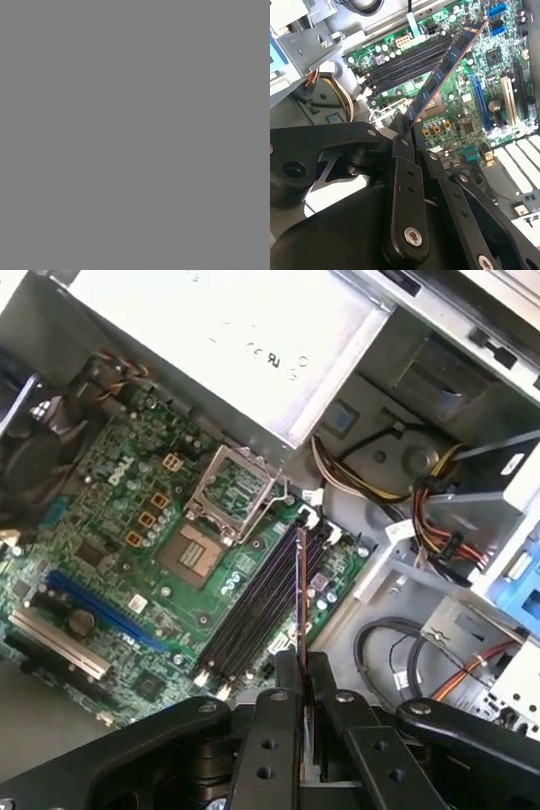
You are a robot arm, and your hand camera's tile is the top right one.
Operator: camera to the green motherboard located at (488,56) distance pls
Use a full sentence.
Robot: The camera's distance to the green motherboard located at (488,56) comes out to 0.325 metres.
Operator: Can you see whether the point at (355,156) or the point at (538,43) is farther from the camera? Use a full sentence.
Robot: Of the point at (355,156) and the point at (538,43), the one sitting further away is the point at (538,43).
Operator: How far apart, point to point, are the point at (374,209) and the green motherboard located at (488,56)? Use a full sentence.
Robot: The Euclidean distance from the point at (374,209) to the green motherboard located at (488,56) measures 0.315 metres.
Operator: What's the distance to the point at (364,22) from the camera position? Use a full sentence.
Robot: From the look of it, the point at (364,22) is 0.307 metres from the camera.
